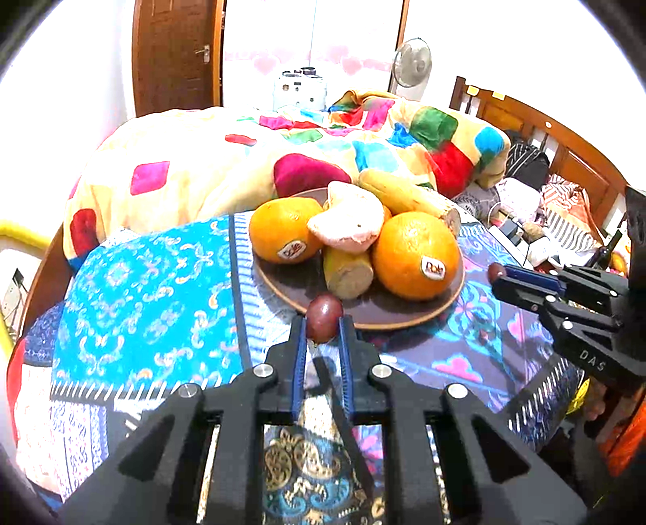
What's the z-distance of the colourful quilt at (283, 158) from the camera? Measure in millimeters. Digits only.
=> 415
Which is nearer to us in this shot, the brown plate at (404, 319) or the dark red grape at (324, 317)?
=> dark red grape
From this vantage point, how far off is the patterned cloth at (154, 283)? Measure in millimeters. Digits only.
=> 188
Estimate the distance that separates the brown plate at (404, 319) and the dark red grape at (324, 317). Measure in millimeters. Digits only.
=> 70
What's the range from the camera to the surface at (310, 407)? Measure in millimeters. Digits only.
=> 131
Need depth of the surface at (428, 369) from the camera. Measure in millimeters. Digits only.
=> 151
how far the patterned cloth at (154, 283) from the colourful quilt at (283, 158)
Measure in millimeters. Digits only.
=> 317
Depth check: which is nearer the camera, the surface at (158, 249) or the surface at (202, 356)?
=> surface at (202, 356)
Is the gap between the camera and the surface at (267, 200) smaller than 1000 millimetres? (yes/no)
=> Yes.
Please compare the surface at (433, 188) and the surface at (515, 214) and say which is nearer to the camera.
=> surface at (433, 188)
